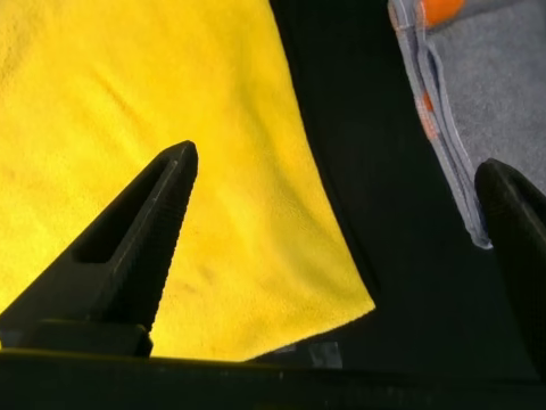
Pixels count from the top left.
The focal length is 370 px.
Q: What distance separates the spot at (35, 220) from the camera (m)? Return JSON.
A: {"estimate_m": 0.230}
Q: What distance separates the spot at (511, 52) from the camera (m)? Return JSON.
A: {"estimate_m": 0.243}
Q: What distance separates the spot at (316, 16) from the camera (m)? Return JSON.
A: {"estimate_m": 0.235}
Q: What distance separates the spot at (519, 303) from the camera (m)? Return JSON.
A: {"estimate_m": 0.093}
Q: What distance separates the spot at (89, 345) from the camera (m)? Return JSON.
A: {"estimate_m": 0.063}
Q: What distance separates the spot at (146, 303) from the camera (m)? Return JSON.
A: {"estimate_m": 0.093}
